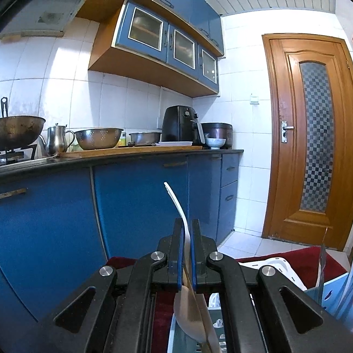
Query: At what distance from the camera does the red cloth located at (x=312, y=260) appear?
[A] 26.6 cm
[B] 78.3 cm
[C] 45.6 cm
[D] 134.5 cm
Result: A
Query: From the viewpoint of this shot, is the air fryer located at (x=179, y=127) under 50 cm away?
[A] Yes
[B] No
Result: B
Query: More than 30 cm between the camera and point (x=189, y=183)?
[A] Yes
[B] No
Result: A
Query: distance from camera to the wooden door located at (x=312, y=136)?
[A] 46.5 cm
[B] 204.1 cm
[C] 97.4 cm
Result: C
